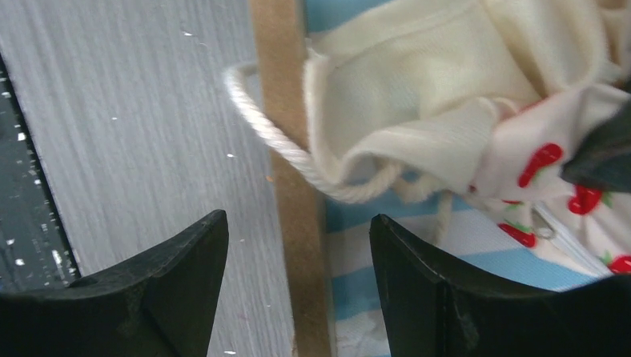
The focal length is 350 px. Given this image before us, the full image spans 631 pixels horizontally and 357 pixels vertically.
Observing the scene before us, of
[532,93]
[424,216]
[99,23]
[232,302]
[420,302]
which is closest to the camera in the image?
[420,302]

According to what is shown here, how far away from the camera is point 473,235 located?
14.5 cm

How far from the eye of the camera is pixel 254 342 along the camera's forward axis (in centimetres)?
26.8

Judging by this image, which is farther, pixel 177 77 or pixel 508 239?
pixel 177 77

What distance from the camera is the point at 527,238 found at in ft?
0.438

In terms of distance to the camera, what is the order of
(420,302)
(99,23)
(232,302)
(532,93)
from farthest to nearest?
(232,302)
(99,23)
(532,93)
(420,302)

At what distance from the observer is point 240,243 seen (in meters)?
0.244

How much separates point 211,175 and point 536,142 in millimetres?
187

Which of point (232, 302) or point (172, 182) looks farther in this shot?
point (232, 302)

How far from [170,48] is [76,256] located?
0.542ft

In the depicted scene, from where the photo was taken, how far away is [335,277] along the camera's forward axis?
0.145m

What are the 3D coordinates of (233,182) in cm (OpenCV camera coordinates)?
(-5.5, 0.3, 23.1)

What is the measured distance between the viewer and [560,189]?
4.43 inches

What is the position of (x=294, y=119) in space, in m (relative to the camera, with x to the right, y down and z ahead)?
(-0.006, -0.017, 0.099)

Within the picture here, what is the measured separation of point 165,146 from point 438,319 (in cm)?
20.1

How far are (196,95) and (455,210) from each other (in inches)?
6.45

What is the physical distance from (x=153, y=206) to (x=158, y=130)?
5.4 cm

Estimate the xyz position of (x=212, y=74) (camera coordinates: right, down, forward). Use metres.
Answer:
(-0.064, -0.064, 0.212)

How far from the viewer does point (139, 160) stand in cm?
22.6

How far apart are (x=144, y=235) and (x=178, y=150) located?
0.227ft

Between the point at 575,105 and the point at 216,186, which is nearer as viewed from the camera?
the point at 575,105

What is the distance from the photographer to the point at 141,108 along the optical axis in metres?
0.217

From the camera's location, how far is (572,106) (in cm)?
9.4
